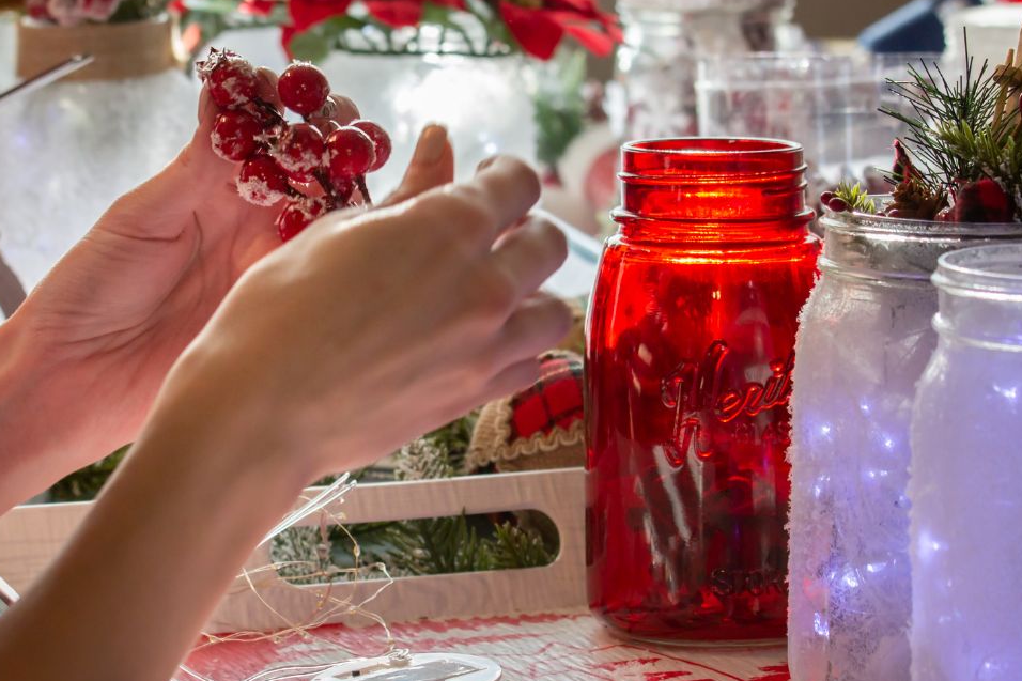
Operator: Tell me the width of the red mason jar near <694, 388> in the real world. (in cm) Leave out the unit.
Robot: 6.9
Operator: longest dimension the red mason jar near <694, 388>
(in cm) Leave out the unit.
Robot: 17.0
